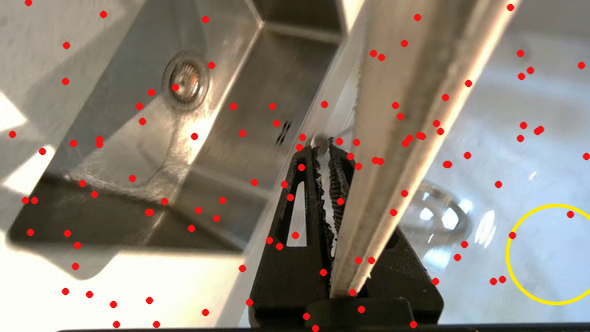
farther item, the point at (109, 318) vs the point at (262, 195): point at (262, 195)
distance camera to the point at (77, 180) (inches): 17.6
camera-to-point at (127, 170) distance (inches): 20.3
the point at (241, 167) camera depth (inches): 24.5
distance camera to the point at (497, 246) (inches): 21.4
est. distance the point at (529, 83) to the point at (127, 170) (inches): 32.0
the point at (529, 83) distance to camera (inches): 24.0
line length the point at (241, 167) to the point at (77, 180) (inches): 11.0
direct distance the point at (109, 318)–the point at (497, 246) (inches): 24.4
